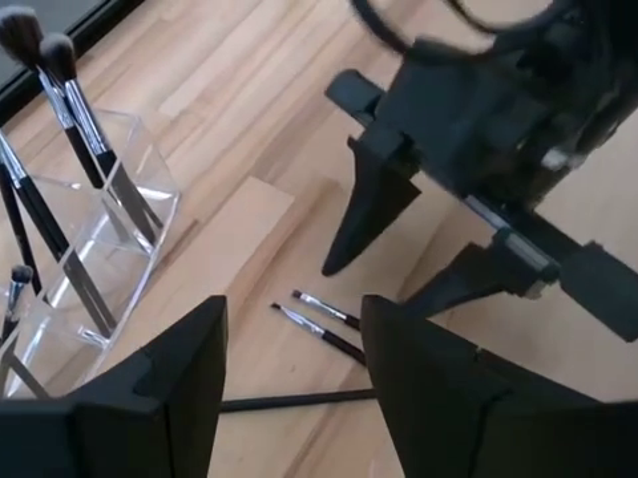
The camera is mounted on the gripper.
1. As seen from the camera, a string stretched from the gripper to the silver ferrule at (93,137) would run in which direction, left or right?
Left
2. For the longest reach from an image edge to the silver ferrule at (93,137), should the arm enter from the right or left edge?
Right
